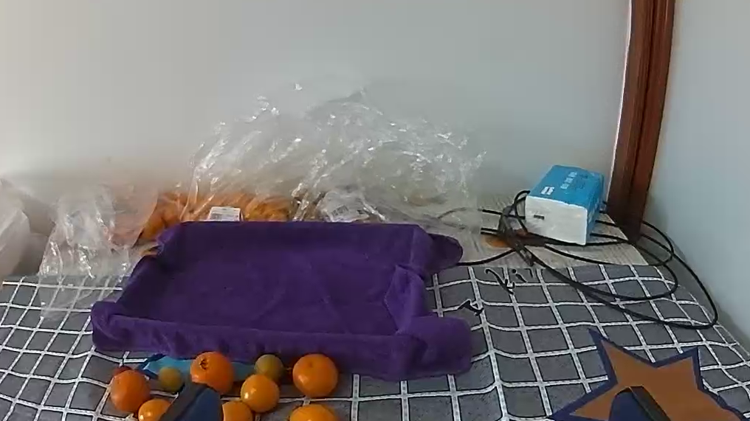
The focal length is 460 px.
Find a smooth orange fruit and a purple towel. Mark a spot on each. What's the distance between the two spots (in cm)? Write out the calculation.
Smooth orange fruit: pixel (315, 375), depth ≈ 37.3 cm
Purple towel: pixel (241, 289), depth ≈ 49.8 cm
Gap across the image ≈ 13.2 cm
Depth gap = 49.8 - 37.3 = 12.5 cm
Distance = √(gap across the image² + depth gap²) = √(13.2² + 12.5²) = 18.2 cm
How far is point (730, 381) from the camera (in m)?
0.370
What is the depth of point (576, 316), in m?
0.466
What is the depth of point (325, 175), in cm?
62.9
